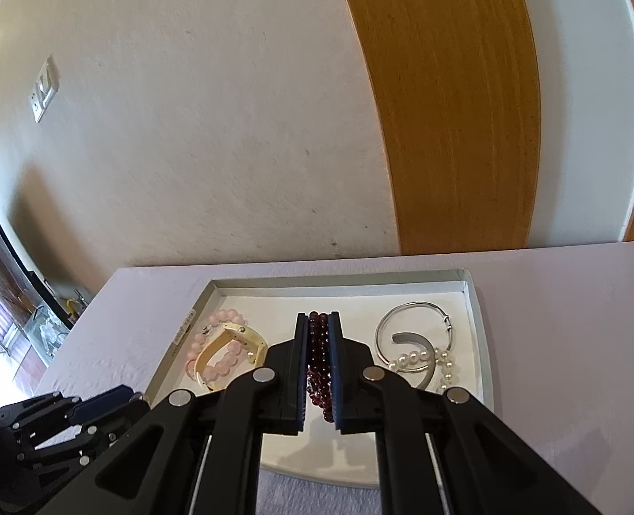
[request] distance from camera to the spot at pixel <175, 97>, in cm? Tell me briefly.
[reply] Roughly 25.7cm.
[request] Find the real distance, not the image one, between the spot at pixel <175, 97> and the spot at pixel <293, 469>. (in cm) Tell me briefly.
[reply] Just about 39.7cm.
[request] For this image, determine the depth of the spot at pixel <133, 419>. (in cm) Answer in a sentence.
[reply] It's roughly 12.3cm from the lens.
